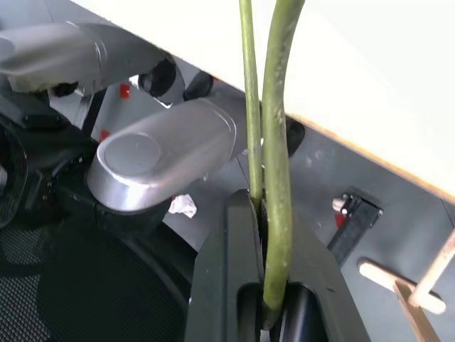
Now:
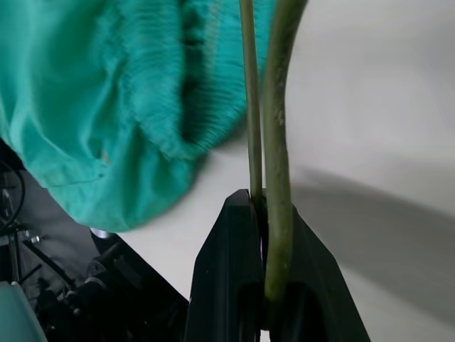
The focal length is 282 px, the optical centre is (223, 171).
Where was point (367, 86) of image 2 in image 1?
out of view
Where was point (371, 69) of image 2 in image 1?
out of view
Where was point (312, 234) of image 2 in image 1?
on the gripper
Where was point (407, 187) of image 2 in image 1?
out of view
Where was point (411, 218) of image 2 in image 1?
out of view
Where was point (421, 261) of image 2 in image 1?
out of view
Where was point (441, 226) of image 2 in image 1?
out of view
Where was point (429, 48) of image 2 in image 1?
out of view
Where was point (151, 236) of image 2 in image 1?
out of view
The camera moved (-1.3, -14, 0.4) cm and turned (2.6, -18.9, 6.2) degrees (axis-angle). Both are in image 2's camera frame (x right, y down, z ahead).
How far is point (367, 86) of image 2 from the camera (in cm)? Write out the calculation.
Same point in image 1: out of view, so can't triangulate
Depth by eye ≈ 9.3 cm
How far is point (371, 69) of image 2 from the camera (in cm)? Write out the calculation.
Same point in image 1: out of view, so can't triangulate
Depth by eye ≈ 9.1 cm
